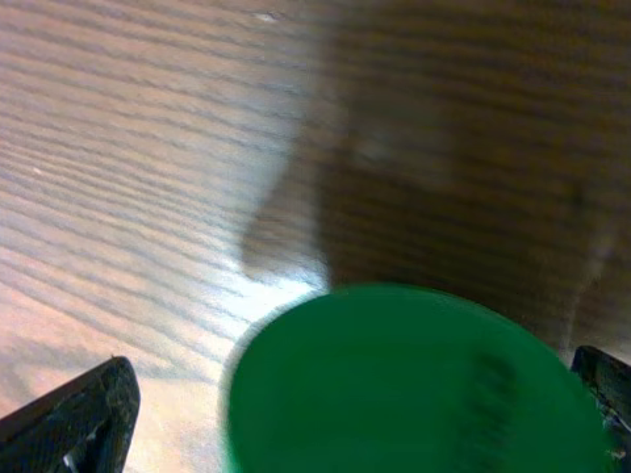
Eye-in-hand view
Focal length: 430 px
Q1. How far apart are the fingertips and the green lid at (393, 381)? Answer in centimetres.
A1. About 2.3 cm.

